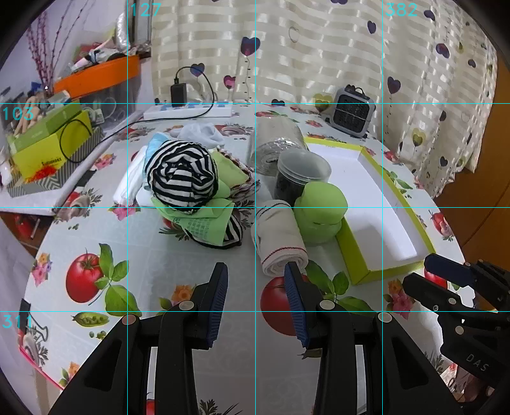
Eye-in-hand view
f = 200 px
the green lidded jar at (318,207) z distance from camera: 0.184m.
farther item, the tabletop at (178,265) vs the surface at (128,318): The tabletop at (178,265).
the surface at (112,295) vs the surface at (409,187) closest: The surface at (112,295).
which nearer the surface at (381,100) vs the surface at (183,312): The surface at (183,312).
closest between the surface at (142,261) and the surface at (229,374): The surface at (229,374).
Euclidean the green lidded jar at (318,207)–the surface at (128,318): 0.176m.
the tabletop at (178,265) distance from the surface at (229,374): 0.120m.
